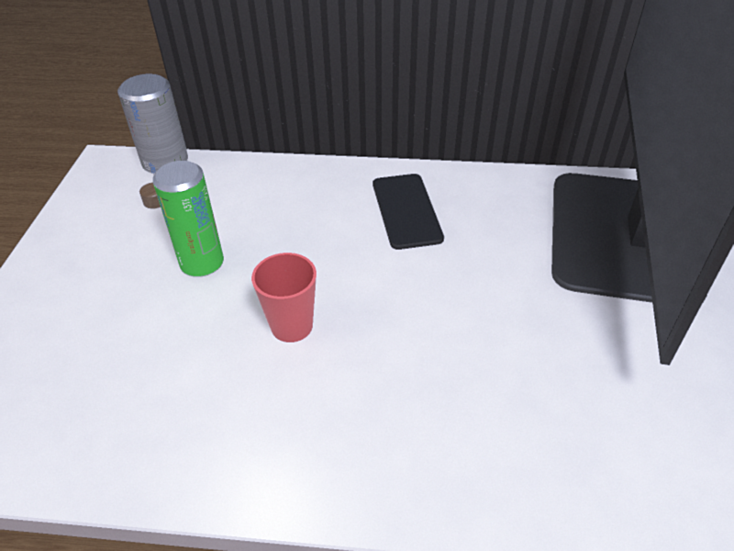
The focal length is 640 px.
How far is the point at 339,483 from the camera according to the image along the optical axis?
1.883 ft

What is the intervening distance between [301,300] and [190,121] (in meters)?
0.829

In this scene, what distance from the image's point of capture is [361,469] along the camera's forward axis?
58.3 cm

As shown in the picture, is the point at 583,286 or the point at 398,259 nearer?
the point at 583,286

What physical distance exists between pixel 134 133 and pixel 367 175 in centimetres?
31.7

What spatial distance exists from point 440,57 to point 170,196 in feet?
2.258

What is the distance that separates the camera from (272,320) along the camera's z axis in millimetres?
659

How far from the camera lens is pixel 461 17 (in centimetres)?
112.1

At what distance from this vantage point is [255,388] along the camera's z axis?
64.6 centimetres

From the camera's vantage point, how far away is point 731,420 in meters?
0.613

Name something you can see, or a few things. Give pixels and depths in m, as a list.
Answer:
- phone (407, 211): 0.824 m
- cylinder (149, 196): 0.834 m
- can (189, 217): 0.690 m
- monitor (670, 172): 0.612 m

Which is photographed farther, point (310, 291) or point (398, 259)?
point (398, 259)

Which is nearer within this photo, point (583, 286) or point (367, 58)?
point (583, 286)

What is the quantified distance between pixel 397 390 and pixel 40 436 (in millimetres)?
345

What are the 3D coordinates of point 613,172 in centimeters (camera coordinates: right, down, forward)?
(34.1, -14.3, 88.9)

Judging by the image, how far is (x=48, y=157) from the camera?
88.61 inches

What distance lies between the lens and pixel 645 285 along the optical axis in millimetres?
724

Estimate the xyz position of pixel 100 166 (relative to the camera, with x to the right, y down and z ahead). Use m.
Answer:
(-0.381, -0.155, 0.918)
